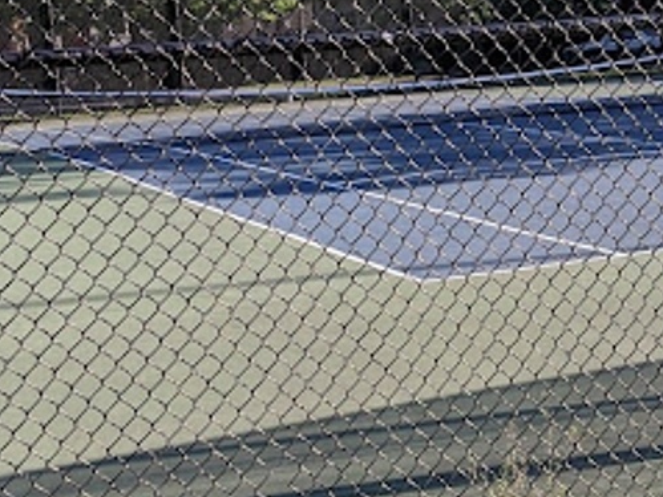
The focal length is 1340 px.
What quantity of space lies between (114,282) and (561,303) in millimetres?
3089

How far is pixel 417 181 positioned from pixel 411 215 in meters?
2.71

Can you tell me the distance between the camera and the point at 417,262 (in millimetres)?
8530

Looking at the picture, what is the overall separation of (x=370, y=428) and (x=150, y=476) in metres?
0.83

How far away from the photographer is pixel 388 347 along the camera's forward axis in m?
6.45

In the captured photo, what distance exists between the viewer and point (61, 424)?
5543 millimetres

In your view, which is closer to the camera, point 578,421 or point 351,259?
point 578,421

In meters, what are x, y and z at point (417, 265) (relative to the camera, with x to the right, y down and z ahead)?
(0.55, 0.10, 8.43)

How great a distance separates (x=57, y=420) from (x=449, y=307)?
7.08ft

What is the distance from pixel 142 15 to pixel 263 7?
122 inches

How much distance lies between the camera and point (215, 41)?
127 inches

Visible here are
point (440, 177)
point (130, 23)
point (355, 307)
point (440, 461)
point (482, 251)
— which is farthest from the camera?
point (130, 23)

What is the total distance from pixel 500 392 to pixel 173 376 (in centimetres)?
158

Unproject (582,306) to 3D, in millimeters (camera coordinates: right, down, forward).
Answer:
(1321, 307, 6979)

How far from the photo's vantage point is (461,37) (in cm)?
357

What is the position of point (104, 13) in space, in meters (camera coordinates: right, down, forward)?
(-3.44, -3.58, 20.60)

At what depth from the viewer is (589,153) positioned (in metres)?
14.7

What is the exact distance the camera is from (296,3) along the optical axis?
615 inches

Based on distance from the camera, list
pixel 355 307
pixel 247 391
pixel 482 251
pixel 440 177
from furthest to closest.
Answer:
pixel 440 177 > pixel 482 251 > pixel 355 307 > pixel 247 391

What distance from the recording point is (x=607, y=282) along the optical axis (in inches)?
295

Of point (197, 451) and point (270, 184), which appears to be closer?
point (197, 451)

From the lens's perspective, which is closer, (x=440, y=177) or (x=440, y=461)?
(x=440, y=461)

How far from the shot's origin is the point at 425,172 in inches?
546
